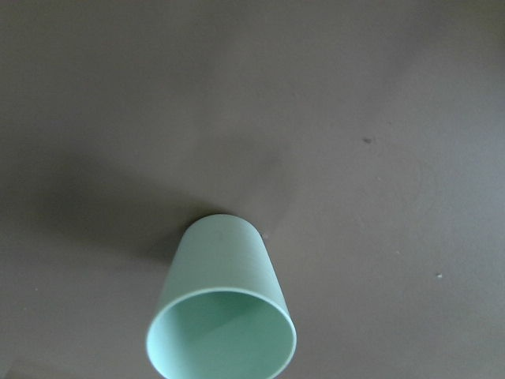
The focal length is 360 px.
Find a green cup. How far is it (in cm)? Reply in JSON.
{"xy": [223, 284], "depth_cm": 16.7}
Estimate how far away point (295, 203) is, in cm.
24.5
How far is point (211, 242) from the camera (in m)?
0.207
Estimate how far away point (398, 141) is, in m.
0.229
